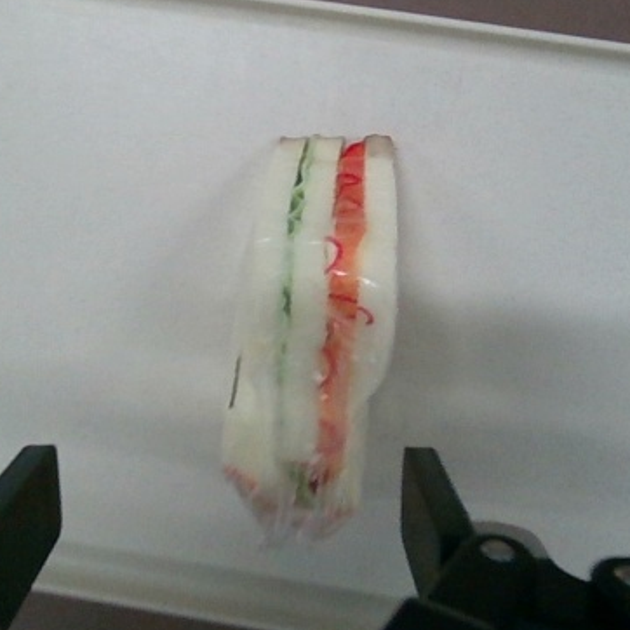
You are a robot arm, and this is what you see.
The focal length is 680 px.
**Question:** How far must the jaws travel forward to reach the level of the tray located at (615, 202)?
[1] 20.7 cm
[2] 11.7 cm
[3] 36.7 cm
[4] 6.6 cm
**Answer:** 2

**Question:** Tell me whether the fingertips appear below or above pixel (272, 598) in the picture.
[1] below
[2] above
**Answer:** 2

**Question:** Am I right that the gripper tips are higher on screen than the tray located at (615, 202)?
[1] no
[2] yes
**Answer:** 1

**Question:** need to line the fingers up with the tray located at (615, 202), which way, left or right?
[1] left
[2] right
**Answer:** 2

